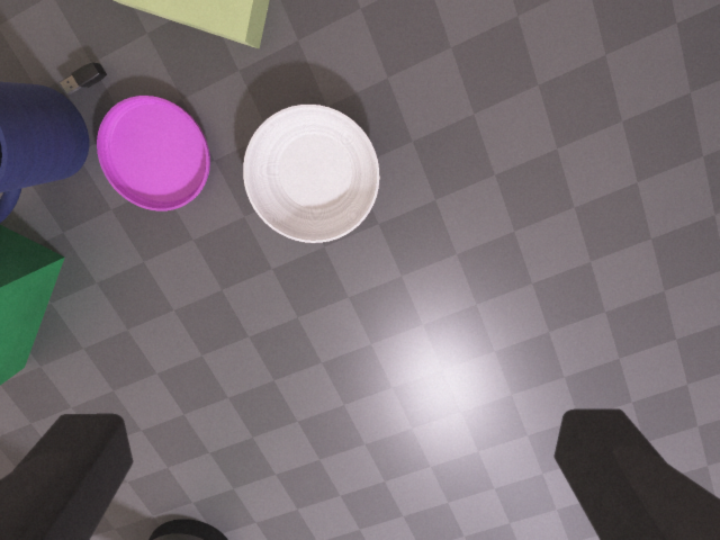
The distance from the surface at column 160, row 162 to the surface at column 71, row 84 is 75 mm.
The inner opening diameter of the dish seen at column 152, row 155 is 78 mm.
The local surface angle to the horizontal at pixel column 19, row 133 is 90 degrees.
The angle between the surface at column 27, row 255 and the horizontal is 90 degrees.
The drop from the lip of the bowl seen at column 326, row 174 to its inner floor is 23 mm.
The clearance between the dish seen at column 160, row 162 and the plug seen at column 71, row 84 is 21 mm.
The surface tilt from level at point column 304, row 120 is 49 degrees.
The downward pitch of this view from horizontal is 71 degrees.
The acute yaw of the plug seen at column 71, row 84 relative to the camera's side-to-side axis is 26 degrees.
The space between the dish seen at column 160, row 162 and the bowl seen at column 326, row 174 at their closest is 32 mm.
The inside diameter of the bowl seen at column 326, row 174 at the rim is 92 mm.
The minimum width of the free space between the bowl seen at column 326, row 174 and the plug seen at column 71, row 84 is 115 mm.
